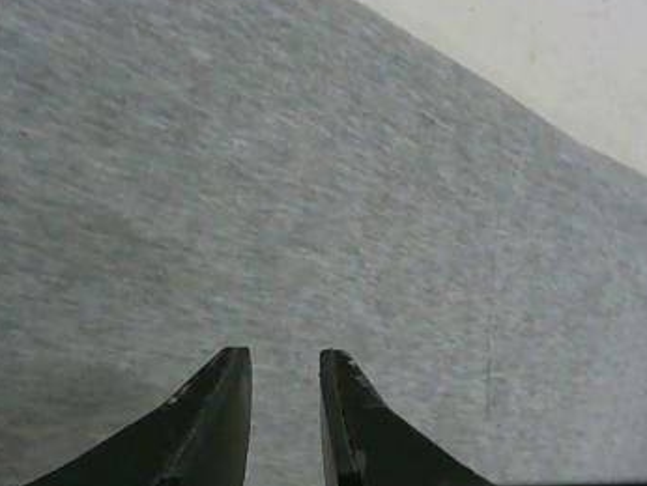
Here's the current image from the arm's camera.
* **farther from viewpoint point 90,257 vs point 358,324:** point 358,324
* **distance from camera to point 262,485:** 0.188 meters
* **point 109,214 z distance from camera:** 0.172 meters
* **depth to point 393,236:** 0.232 meters
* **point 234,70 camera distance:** 0.201 meters
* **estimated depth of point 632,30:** 0.376 meters
